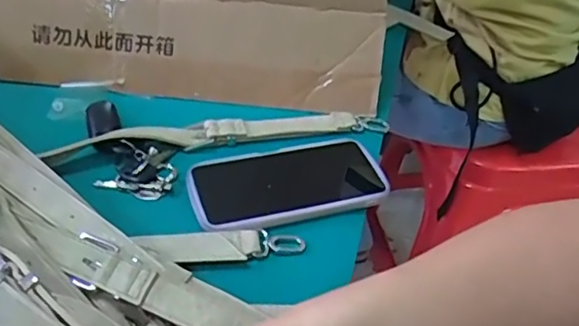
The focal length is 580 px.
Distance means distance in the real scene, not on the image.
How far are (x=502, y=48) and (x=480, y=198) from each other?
280 millimetres

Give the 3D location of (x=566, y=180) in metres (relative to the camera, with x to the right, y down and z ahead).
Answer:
(0.476, 0.030, 0.995)

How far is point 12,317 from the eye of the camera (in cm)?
29.7

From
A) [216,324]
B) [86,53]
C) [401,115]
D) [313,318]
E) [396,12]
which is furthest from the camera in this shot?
[401,115]

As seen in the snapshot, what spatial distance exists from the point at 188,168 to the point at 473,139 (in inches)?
22.81

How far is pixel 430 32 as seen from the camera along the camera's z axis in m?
0.82

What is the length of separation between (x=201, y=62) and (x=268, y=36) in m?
0.08

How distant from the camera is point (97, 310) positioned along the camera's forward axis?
35.8 cm

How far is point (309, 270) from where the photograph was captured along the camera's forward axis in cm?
46.3

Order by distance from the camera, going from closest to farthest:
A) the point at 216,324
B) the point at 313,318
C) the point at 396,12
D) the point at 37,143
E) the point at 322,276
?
the point at 313,318
the point at 216,324
the point at 322,276
the point at 37,143
the point at 396,12

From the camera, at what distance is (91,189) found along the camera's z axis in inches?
20.03

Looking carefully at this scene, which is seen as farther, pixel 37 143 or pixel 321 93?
pixel 321 93

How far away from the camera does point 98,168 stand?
52.6cm

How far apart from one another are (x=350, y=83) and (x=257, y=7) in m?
0.13

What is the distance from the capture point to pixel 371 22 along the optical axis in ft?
1.98

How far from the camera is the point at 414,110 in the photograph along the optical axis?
3.120 feet

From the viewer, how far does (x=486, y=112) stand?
2.960 feet

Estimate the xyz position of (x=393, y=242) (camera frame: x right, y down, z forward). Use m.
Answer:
(0.266, 0.204, 1.484)

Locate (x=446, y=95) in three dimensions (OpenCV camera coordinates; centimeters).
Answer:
(26.0, -11.2, 95.7)

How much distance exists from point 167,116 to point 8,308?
0.34 meters

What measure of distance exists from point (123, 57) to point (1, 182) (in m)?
0.23

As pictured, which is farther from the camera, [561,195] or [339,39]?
[561,195]
